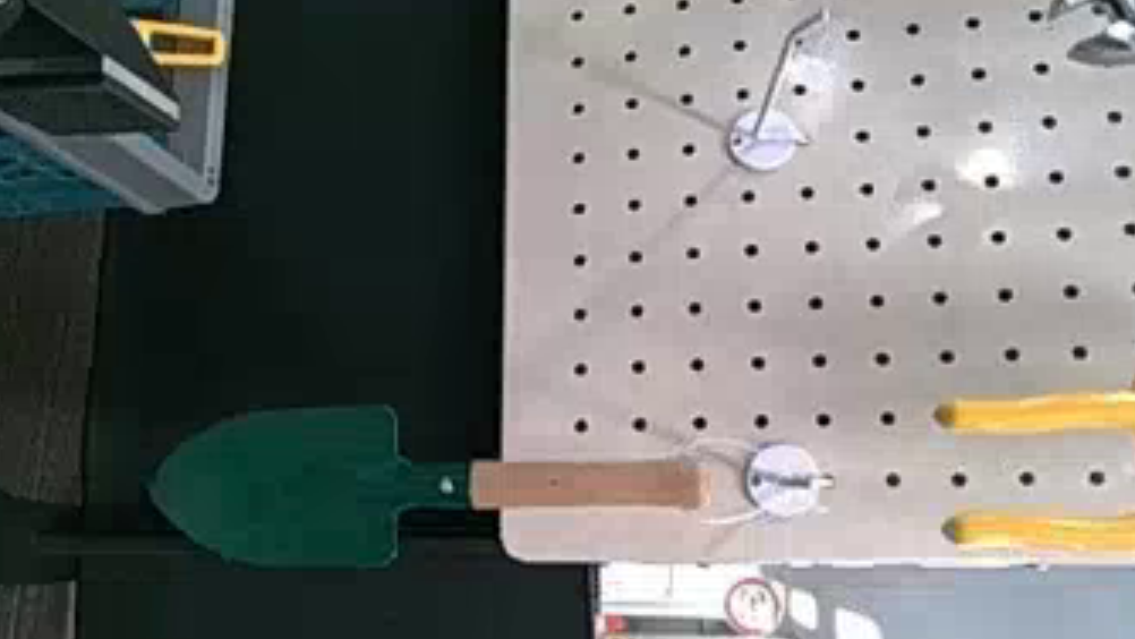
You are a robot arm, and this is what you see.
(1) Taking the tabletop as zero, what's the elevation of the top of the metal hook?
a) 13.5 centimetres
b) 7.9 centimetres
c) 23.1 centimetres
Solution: b)
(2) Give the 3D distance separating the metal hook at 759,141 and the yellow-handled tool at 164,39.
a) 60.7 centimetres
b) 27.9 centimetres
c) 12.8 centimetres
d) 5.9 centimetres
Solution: b)
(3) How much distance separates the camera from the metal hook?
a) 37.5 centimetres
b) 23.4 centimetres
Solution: a)
